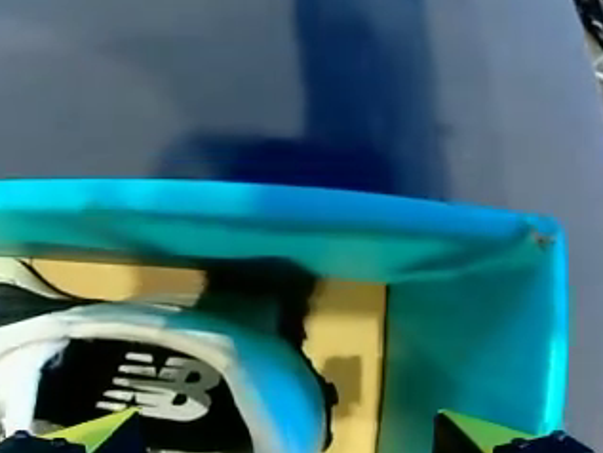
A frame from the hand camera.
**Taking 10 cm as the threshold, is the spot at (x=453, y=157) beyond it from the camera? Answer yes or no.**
Yes.

